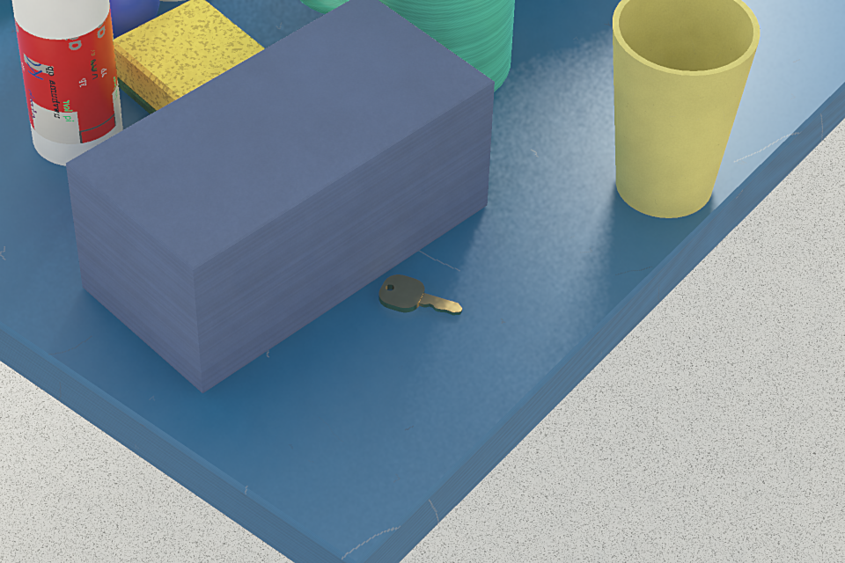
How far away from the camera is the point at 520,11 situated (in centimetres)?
116.2

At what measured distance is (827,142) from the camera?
2332 mm

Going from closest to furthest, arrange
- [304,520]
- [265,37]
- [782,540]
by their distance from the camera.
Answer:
[304,520] < [265,37] < [782,540]

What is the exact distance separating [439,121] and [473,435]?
14.3 centimetres

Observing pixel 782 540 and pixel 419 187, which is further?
pixel 782 540

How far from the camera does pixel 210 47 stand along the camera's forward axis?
3.585 ft

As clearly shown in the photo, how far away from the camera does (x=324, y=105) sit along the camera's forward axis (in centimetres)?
98.7

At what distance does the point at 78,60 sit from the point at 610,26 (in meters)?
0.293

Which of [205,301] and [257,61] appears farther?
[257,61]

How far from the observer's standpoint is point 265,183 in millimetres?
951

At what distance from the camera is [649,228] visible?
1052mm

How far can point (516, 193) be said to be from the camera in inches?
41.98

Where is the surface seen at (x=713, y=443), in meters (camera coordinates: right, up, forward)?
(0.272, -0.152, 2.044)

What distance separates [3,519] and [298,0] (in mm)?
935

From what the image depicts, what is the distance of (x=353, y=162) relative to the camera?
962mm

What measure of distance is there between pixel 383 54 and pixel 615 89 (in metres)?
0.110

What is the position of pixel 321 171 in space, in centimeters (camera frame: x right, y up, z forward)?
(-4.4, 4.8, 95.7)
